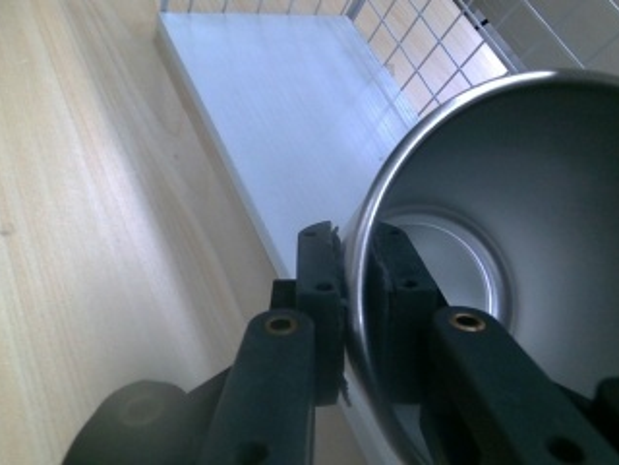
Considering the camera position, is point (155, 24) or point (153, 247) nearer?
point (153, 247)

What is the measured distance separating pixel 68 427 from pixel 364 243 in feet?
0.453

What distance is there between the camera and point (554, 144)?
13.6cm

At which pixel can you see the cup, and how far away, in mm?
[567, 233], 161 mm

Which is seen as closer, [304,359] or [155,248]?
[304,359]

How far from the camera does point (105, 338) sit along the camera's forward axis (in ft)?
0.564

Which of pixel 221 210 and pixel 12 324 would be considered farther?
pixel 221 210

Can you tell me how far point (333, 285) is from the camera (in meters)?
0.082

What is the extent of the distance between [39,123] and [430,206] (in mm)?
191

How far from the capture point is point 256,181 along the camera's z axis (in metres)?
0.220

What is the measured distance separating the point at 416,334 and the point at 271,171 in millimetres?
160

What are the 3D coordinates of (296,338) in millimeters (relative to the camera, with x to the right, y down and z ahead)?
(-2, 17, 68)

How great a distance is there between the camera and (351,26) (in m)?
0.329

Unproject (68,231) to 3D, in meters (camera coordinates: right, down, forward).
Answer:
(-0.107, 0.000, 0.187)

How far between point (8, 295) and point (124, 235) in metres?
0.050

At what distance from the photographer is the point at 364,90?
294 millimetres

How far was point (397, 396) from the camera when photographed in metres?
0.083

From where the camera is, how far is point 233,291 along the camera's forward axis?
20.3 centimetres
